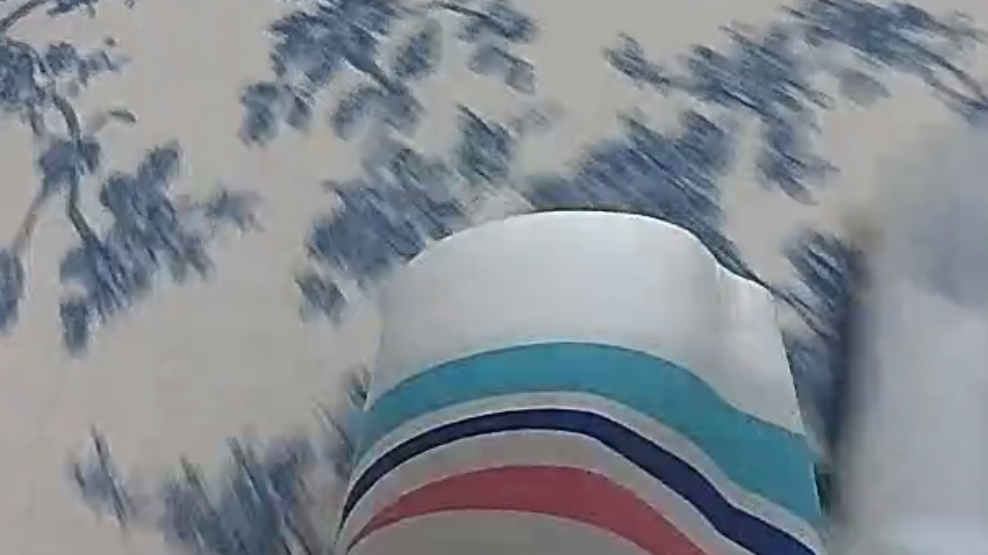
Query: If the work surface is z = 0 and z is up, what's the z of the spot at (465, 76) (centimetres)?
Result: 0.0 cm.
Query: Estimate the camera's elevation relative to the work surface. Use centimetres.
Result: 18.7 cm.
